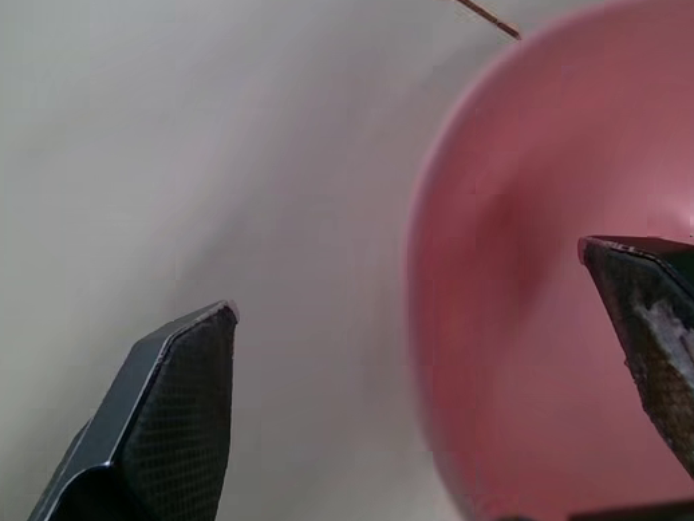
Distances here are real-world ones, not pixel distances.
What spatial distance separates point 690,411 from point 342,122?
0.337 feet

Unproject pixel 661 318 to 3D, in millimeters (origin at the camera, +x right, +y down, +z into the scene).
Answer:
(46, 8, 77)

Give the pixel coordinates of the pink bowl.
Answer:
(548, 273)

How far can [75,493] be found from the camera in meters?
0.059

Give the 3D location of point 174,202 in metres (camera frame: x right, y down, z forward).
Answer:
(-0.045, -0.015, 0.136)

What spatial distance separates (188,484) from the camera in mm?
73

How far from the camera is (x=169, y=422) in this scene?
0.072m

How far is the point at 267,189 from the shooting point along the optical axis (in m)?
0.139

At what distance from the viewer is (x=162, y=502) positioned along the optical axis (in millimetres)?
67

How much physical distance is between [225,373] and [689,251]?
3.02 inches

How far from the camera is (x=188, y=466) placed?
0.074 meters

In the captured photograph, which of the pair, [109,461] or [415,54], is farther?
[415,54]

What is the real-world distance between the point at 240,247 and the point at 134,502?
79 millimetres

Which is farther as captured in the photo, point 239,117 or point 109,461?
point 239,117

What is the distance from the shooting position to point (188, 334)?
0.269 feet

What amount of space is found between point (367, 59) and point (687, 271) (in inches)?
4.04

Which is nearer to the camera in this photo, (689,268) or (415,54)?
(689,268)

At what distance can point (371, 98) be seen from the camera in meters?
0.144
